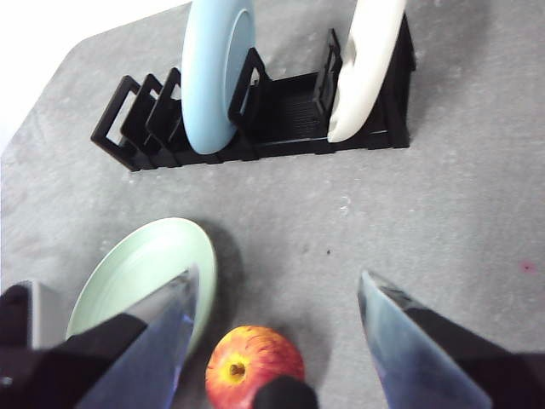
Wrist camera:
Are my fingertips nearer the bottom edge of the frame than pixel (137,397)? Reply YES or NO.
NO.
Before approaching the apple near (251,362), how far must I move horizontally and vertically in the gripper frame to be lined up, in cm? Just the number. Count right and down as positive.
-2.0, 13.5
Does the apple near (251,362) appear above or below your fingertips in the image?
Below.
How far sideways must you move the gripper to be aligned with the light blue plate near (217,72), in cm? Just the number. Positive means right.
-5.6
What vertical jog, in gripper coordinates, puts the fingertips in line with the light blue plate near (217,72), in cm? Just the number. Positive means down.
-5.7
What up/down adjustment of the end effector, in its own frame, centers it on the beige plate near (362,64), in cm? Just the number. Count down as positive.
-6.6
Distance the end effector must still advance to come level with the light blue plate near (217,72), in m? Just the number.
0.259
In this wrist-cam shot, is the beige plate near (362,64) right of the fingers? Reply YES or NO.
YES.
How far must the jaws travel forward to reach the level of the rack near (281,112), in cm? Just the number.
37.6
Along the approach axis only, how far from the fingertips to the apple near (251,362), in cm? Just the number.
10.2
